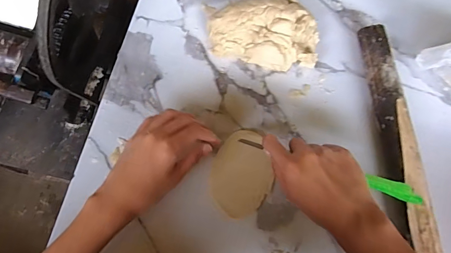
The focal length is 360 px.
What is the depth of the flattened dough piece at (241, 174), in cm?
43.2
